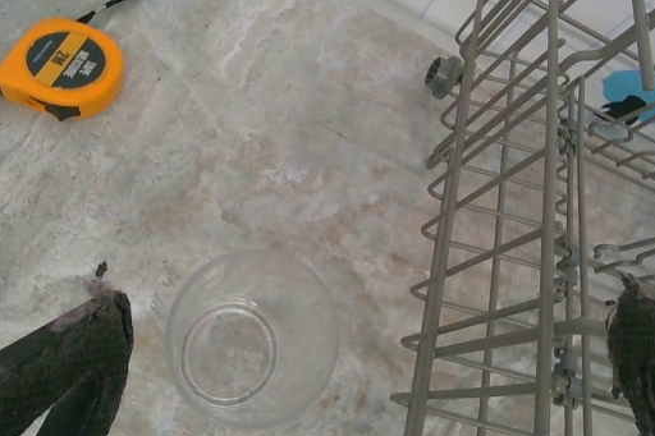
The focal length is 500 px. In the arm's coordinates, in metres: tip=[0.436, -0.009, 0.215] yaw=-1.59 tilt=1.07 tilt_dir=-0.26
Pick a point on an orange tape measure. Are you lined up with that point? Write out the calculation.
Orange tape measure: pixel (64, 68)
Where the gripper would land if lowered straight down: (212, 394)
Gap right in the picture ≈ -0.112 m
Gap up in the picture ≈ 0.166 m
Picture right, in the arm's axes = (cos(yaw), sin(yaw)) = (cos(-1.59), sin(-1.59)) = (-0.019, -1.000)
Picture up, in the arm's axes = (-sin(yaw), cos(yaw)) = (1.000, -0.019)
Move = gap right × picture right + gap up × picture up = -0.112 × (-0.019, -1.000) + 0.166 × (1.000, -0.019) = (0.168, 0.109) m
Target = tip + move = (0.436, -0.009) + (0.168, 0.109) = (0.604, 0.100) m
Length of the move = √(0.168² + 0.109²) = 0.200 m
Lined up (within 0.02 m)? 0.200 ≥ 0.02, so no
